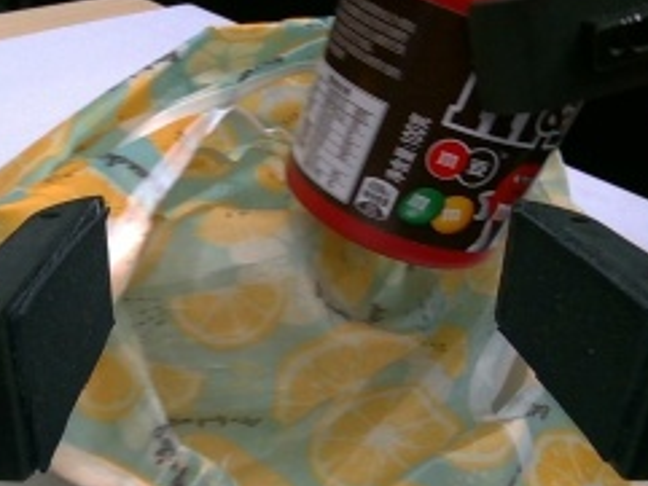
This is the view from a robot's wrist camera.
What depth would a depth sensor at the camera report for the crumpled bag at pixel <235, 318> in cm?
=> Somewhere near 17.0 centimeters.
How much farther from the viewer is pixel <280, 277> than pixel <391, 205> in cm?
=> Close to 3.0 centimeters.
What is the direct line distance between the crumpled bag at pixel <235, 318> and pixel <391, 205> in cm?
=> Just about 5.9 centimeters.
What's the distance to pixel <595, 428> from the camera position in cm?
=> I'd estimate 8.6 centimeters.
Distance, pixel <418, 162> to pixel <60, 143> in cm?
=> They're about 11.6 centimeters apart.
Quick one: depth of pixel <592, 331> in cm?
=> About 8.5 centimeters from the camera.
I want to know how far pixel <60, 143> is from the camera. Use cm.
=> It's about 18.1 centimeters away.
